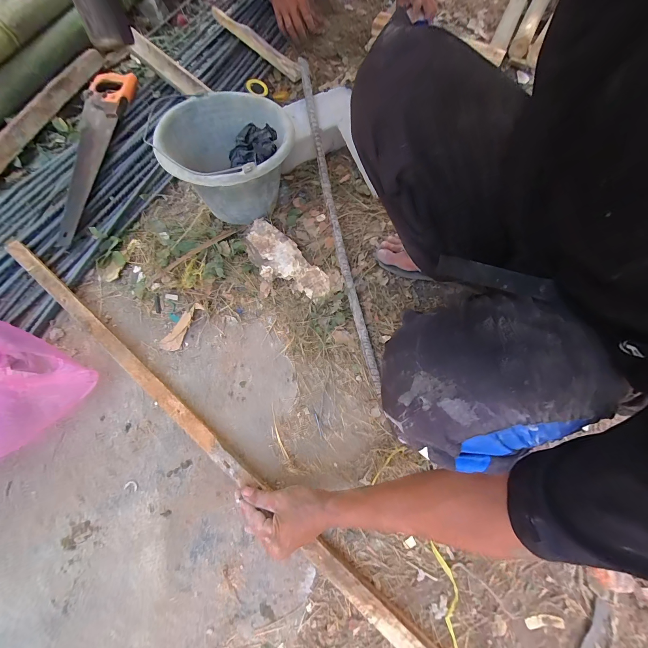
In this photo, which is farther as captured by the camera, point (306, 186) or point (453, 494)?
point (306, 186)

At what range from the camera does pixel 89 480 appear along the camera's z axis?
0.491 metres

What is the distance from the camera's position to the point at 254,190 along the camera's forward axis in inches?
22.50

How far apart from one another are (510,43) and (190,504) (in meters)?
1.517

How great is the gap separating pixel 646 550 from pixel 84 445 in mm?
709

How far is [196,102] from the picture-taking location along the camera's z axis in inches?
23.01

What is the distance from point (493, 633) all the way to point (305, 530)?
0.376 meters

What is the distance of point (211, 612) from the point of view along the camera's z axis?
0.436 m

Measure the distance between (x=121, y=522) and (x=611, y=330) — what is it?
2.251ft

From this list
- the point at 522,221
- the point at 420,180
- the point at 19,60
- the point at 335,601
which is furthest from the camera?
the point at 19,60

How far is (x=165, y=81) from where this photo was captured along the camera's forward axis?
786 mm

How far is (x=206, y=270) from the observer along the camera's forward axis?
1.924 feet

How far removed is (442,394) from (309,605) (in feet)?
1.494

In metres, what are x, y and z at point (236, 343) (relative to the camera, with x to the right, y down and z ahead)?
(-0.171, 0.038, 0.570)

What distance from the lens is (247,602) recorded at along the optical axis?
441mm

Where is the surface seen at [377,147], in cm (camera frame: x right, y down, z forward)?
(5.5, -17.9, 29.6)

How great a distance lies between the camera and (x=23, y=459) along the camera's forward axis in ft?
1.613

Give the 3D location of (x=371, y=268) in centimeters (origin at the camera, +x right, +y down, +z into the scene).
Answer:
(10.7, -12.4, 64.8)

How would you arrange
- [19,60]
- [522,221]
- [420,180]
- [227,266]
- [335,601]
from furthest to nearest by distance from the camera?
[19,60]
[227,266]
[335,601]
[522,221]
[420,180]

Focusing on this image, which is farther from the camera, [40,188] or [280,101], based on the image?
[280,101]

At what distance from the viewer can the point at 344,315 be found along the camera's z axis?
588 mm

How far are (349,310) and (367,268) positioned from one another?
0.386 feet

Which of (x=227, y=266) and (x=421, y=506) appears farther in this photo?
(x=227, y=266)
